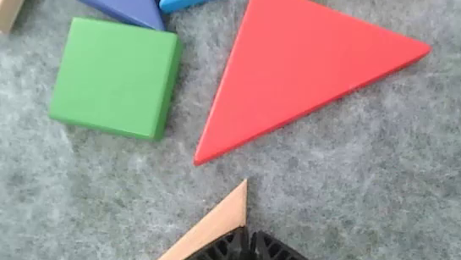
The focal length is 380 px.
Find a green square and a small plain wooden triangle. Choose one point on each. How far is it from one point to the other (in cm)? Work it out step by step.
Green square: at (117, 74), depth ~ 12.3 cm
Small plain wooden triangle: at (226, 217), depth ~ 12.9 cm
Gap in the image plane ~ 5.8 cm
Depth gap = 12.9 - 12.3 = 0.6 cm
Total distance = sqrt(gap in the image plane**2 + depth gap**2) = sqrt(5.8**2 + 0.6**2) = 5.8 cm
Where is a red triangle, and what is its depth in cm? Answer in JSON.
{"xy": [301, 54], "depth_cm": 13.3}
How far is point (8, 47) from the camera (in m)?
0.131
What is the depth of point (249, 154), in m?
0.137
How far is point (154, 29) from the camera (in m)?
0.130
